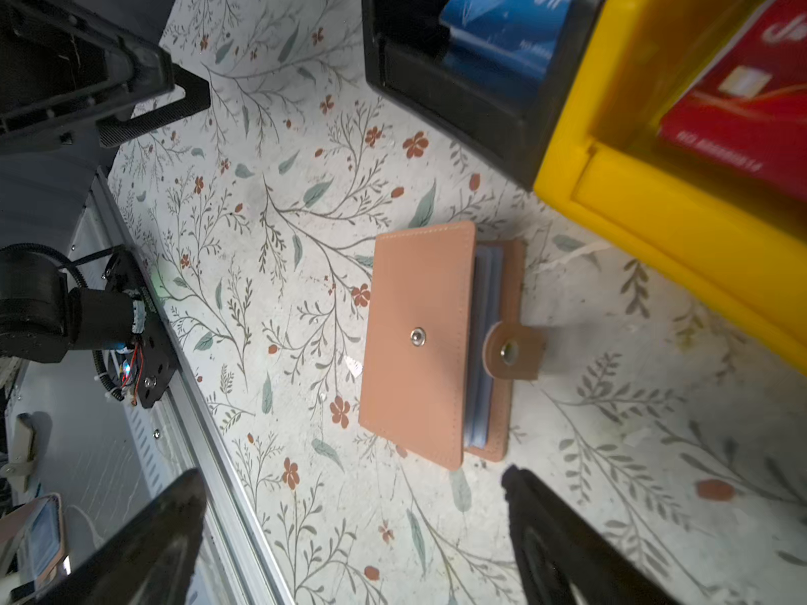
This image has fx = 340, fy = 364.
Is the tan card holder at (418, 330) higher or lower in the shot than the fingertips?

higher

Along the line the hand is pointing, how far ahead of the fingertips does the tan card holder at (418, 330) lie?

82 millimetres

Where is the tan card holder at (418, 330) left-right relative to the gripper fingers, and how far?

31 millimetres to the right

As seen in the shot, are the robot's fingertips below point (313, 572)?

no

